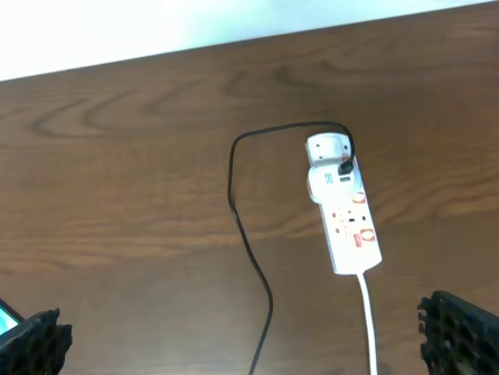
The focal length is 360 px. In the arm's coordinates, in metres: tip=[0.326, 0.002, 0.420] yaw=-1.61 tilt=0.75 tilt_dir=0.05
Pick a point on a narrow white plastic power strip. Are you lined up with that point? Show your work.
Narrow white plastic power strip: pixel (337, 190)
Going straight down, the gripper lands at: (256, 323)
Error right in the picture ~ 0.110 m
Error up in the picture ~ 0.169 m
Picture right, in the arm's axes = (cos(yaw), sin(yaw)) = (cos(-1.61), sin(-1.61)) = (-0.039, -0.999)
Picture up, in the arm's axes = (-sin(yaw), cos(yaw)) = (0.999, -0.039)
Move = error right * picture right + error up * picture up = 0.110 * (-0.039, -0.999) + 0.169 * (0.999, -0.039) = (0.165, -0.116) m
Target = tip + move = (0.326, 0.002) + (0.165, -0.116) = (0.491, -0.114) m
Length of the move = sqrt(0.165**2 + (-0.116)**2) = 0.202 m
Lined up (within 0.02 m)? 0.202 >= 0.02, so no
